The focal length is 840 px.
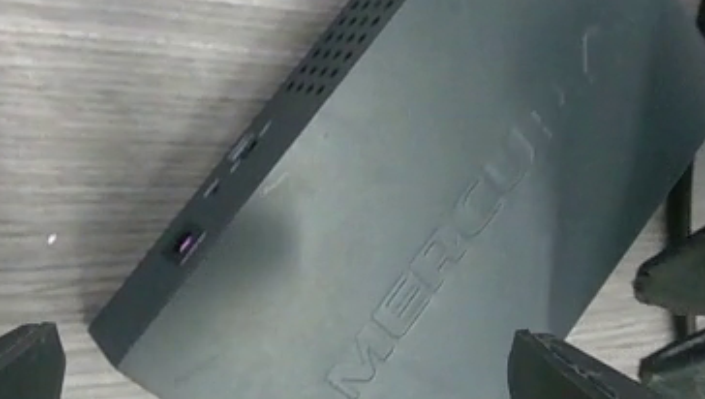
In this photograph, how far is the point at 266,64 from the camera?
19.9cm

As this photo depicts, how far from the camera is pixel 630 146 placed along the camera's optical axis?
0.226 m

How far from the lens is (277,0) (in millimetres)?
197

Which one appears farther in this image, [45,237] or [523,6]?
[523,6]

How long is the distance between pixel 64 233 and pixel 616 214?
0.142 metres

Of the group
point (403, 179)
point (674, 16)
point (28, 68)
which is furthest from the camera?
point (674, 16)

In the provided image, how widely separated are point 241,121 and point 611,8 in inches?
3.79

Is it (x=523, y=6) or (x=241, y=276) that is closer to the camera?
(x=241, y=276)

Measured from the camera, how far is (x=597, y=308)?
27.0 centimetres

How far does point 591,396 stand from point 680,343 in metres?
0.108

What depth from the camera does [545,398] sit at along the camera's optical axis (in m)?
0.130

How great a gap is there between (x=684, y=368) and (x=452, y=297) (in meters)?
0.058

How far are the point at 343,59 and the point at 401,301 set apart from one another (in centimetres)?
5.8

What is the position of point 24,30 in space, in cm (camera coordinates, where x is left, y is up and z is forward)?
(6.8, 3.5, 17.0)

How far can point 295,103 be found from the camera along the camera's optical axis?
0.189 meters

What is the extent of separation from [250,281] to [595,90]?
10.2 cm

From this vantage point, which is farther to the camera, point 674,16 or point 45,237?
point 674,16

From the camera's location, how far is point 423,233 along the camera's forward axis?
0.197 metres

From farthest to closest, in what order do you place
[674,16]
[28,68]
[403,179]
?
[674,16] > [403,179] > [28,68]

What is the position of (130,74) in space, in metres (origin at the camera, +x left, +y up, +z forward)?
(0.049, 0.027, 0.182)

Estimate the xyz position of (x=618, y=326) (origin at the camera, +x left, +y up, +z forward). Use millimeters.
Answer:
(-86, -42, 277)

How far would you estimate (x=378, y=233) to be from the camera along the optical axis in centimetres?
19.1

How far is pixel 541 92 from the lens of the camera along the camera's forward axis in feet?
0.681
